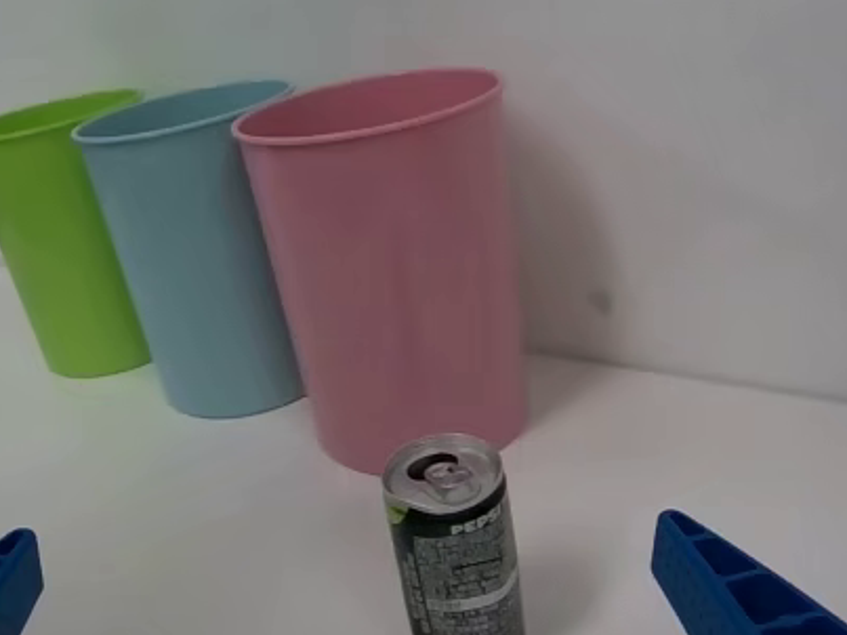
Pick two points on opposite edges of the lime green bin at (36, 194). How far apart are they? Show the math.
Physical span ≈ 25.4 cm
Edges: (49, 103), (55, 370)
Span in the image = √((55 − 49)² + (370 − 103)²) = 267 px
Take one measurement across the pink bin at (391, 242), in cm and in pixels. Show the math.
Physical span ≈ 14.3 cm
Edges: (280, 293), (513, 245)
Span in the image = √((513 − 280)² + (293 − 245)²) = 238 px
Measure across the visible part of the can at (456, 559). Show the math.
Physical span ≈ 5.0 cm
Edges: (400, 568), (516, 550)
Span in the image = √((516 − 400)² + (568 − 550)²) = 117 px
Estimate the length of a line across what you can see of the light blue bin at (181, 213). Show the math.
Physical span ≈ 26.6 cm
Edges: (178, 95), (242, 415)
Span in the image = √((242 − 178)² + (415 − 95)²) = 326 px
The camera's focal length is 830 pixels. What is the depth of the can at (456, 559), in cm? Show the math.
Distance from the camera = focal length × physical span / span in the image = 830 × 5.0 / 117 = 35.5 cm
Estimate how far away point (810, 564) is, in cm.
39.6
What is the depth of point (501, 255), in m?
0.490
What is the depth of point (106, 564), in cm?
49.5
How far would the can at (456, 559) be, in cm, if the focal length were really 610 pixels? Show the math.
Distance from the camera = focal length × physical span / span in the image = 610 × 5.0 / 117 = 26.1 cm
